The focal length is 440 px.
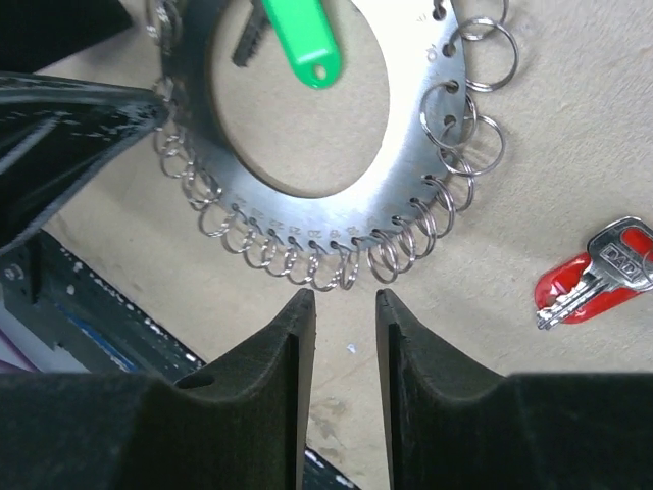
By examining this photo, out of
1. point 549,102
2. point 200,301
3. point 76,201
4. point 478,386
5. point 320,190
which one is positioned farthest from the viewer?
point 76,201

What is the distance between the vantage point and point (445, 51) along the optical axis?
14.7 cm

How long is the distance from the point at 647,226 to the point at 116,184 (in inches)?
10.43

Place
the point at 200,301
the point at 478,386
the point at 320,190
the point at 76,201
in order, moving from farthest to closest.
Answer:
the point at 76,201, the point at 200,301, the point at 320,190, the point at 478,386

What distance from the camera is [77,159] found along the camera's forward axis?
16.4cm

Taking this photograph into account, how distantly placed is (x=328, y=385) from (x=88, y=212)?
0.19 metres

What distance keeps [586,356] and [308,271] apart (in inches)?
4.95

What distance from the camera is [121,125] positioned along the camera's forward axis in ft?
0.53

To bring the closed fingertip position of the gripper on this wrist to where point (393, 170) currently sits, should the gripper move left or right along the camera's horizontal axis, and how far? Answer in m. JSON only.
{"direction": "right", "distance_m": 0.020}

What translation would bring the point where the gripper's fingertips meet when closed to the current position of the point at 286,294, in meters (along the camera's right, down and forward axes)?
(-0.027, 0.008, 0.086)

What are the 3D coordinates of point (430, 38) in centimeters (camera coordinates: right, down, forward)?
(3.5, -6.9, 14.7)

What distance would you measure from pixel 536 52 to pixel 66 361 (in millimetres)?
428

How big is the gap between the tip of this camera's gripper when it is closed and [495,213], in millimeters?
64

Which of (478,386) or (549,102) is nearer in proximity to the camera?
(478,386)

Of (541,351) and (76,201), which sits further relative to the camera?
(76,201)

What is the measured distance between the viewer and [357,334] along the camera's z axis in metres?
0.22

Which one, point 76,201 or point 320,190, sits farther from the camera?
point 76,201

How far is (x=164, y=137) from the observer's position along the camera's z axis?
0.23m

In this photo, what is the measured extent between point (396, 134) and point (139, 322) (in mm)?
239

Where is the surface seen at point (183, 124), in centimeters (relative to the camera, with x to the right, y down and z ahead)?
(-6.8, -5.8, 21.7)

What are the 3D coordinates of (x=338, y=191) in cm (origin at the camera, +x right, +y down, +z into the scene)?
(0.5, -2.3, 19.2)

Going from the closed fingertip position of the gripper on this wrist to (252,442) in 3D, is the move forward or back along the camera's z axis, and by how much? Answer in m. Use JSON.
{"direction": "back", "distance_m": 0.094}

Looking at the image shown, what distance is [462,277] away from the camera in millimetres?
178

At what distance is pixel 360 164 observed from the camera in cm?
18.1

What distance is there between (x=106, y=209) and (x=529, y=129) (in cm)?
25.1

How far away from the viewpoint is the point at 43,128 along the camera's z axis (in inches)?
5.87

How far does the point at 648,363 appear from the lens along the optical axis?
0.503 feet
